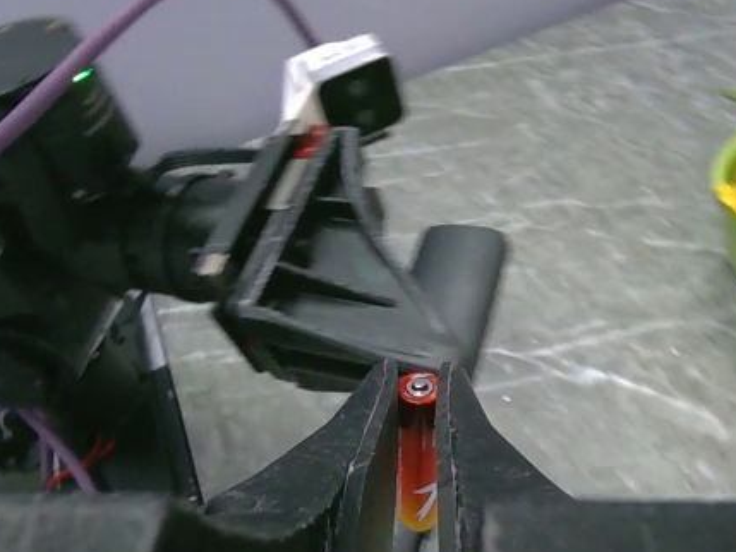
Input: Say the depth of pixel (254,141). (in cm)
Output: Roughly 72.6 centimetres from the viewpoint.
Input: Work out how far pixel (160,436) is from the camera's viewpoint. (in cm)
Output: I'd say 46.9 centimetres.
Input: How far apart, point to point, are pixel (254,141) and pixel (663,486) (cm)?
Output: Around 52.4 centimetres.
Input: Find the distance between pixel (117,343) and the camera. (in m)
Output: Depth: 0.475 metres.
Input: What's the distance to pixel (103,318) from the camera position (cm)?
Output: It's about 40.7 centimetres away.
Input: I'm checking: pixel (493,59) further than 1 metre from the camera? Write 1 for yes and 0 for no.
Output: 0
